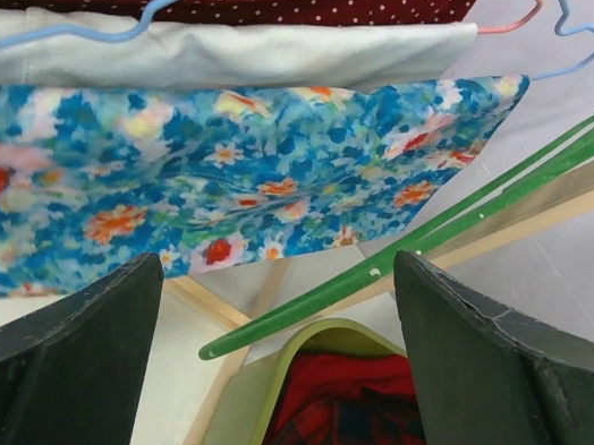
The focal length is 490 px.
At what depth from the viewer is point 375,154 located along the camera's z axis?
13.17 inches

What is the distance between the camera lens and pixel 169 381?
513mm

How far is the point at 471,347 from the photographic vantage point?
9.1cm

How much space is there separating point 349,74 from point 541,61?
0.869ft

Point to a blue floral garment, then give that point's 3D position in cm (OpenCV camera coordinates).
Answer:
(234, 181), at (-3.9, -2.6, 30.4)

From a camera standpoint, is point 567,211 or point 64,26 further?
point 567,211

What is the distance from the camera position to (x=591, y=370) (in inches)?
2.34

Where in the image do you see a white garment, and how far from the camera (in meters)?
(143,57), 0.240 meters

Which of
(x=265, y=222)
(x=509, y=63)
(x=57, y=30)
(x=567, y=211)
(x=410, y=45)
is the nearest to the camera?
(x=57, y=30)

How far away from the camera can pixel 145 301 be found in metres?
0.132

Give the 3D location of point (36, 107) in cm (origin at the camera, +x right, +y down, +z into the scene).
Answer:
(-11.9, -5.3, 21.8)

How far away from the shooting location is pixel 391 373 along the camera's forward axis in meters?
0.465

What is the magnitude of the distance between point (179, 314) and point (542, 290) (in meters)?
0.418

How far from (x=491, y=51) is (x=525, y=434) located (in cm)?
49.7

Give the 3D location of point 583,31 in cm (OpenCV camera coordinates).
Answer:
(25.7, -17.2, 43.9)

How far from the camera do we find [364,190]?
0.374 metres

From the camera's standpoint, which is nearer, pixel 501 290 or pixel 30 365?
pixel 30 365

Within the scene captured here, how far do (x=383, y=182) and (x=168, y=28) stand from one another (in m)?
0.198

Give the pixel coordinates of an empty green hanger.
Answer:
(483,210)

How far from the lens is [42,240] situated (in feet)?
0.931
